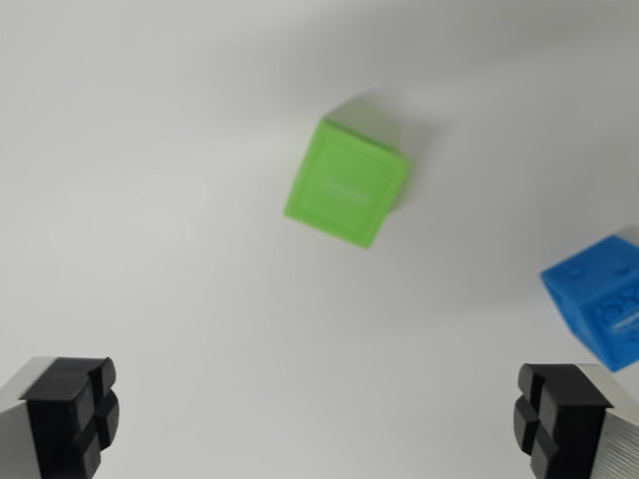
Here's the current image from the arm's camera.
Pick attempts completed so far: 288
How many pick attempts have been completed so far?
288 pick attempts
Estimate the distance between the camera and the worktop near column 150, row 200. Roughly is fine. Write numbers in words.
thirteen inches
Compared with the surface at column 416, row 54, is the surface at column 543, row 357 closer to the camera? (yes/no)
no
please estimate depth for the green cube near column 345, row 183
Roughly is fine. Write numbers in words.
eleven inches
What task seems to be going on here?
The gripper seems to be getting ready to pick up or move blocks on a table.
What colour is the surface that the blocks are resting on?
The surface is white or very light grey.
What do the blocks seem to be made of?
Probably plastic
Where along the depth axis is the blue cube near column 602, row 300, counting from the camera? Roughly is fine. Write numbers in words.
twelve inches
